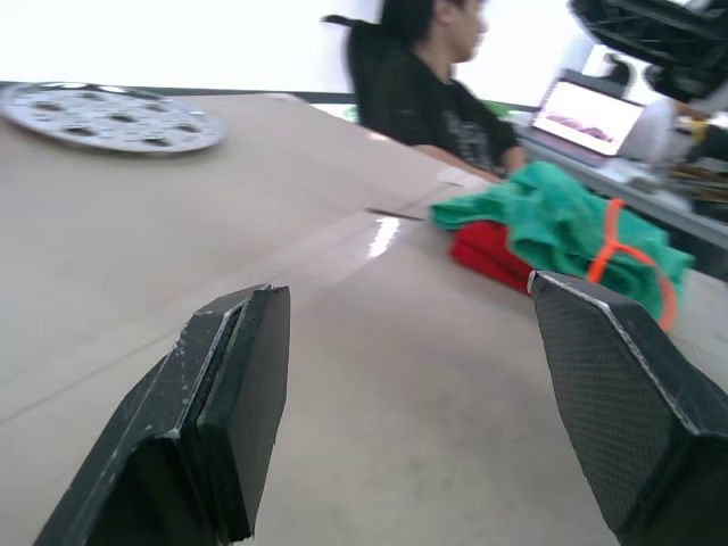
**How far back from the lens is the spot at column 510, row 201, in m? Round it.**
Roughly 0.43 m from the viewpoint.

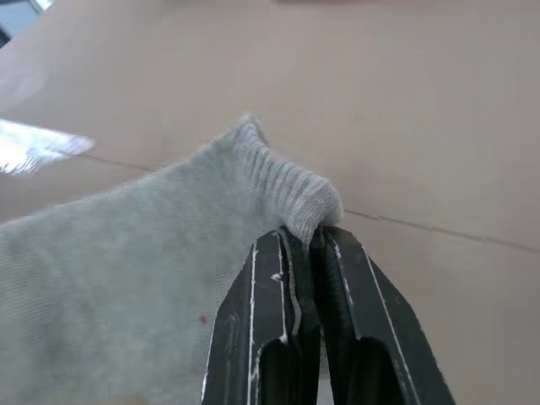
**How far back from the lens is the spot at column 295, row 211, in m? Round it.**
Roughly 0.08 m from the viewpoint.

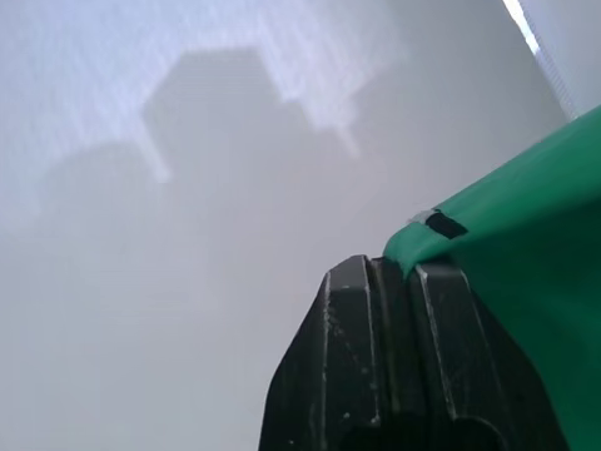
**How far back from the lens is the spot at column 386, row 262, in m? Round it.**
Roughly 0.09 m from the viewpoint.

